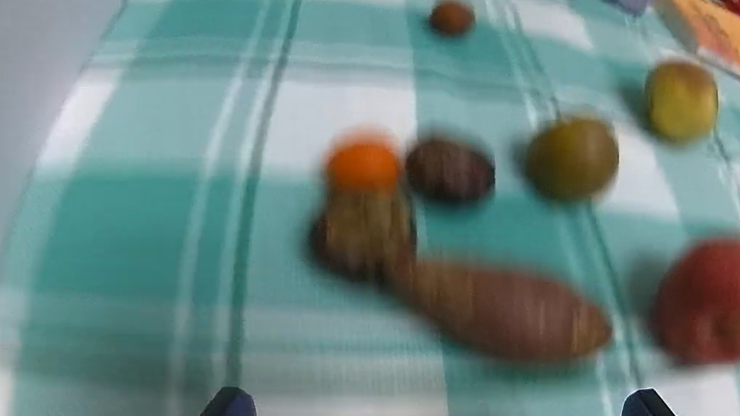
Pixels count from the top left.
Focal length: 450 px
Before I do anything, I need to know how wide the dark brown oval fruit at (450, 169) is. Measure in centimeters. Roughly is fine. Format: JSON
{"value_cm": 4}
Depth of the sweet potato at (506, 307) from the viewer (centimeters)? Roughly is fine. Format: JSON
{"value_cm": 15}
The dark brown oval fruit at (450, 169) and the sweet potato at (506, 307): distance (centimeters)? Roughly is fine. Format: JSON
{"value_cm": 7}
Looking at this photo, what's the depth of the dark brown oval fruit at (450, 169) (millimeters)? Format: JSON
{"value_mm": 194}
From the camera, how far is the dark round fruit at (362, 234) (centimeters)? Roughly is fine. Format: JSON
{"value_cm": 16}
